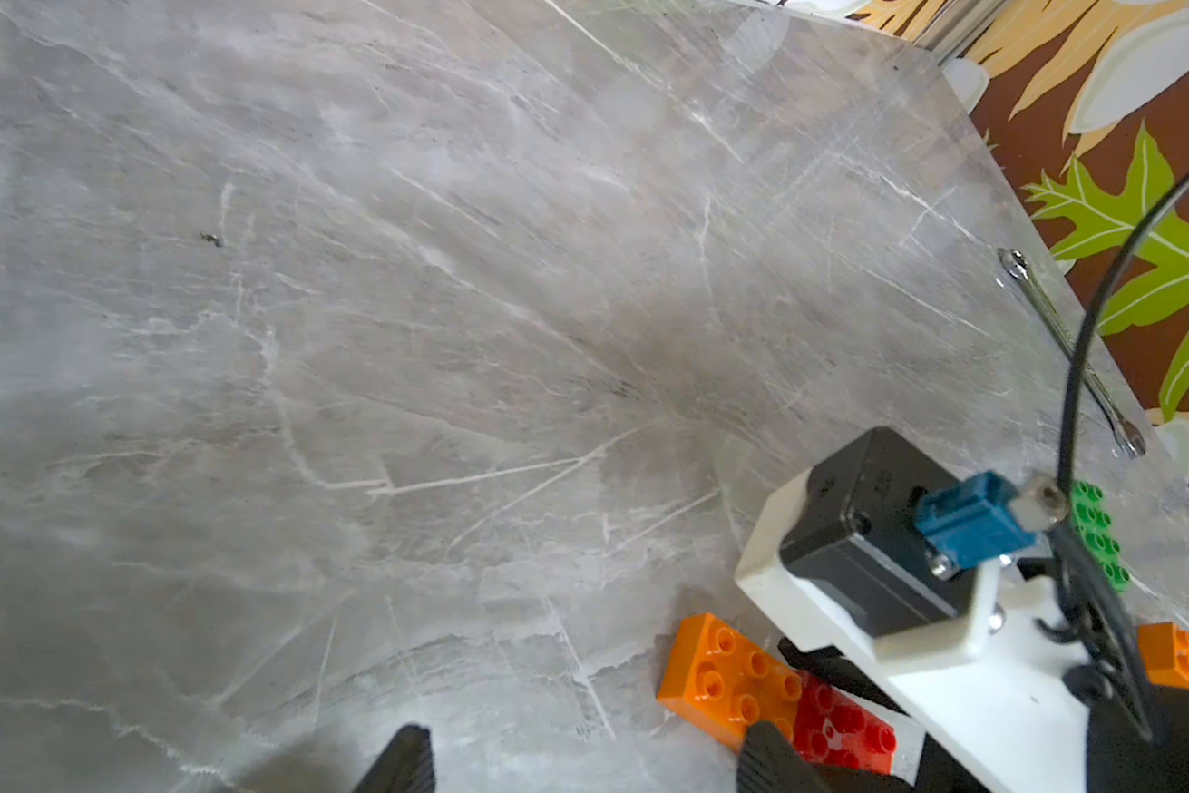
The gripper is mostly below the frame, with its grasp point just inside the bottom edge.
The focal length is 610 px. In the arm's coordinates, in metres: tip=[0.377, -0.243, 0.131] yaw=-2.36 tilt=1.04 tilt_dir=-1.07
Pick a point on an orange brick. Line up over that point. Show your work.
Orange brick: pixel (731, 687)
Where the gripper would land: (421, 766)
Gap right in the image ~ 0.106 m
Gap up in the image ~ 0.024 m
Image right, in the arm's axes = (cos(yaw), sin(yaw)) = (cos(-2.36), sin(-2.36)) = (-0.710, -0.704)
Image up, in the arm's axes = (-sin(yaw), cos(yaw)) = (0.704, -0.710)
Move = gap right * image right + gap up * image up = 0.106 * (-0.710, -0.704) + 0.024 * (0.704, -0.710) = (-0.058, -0.092) m
Goal = tip + move = (0.377, -0.243) + (-0.058, -0.092) = (0.319, -0.335) m
Distance to move = sqrt((-0.058)**2 + (-0.092)**2) = 0.109 m
Already lined up (within 0.02 m)? 0.109 >= 0.02, so no
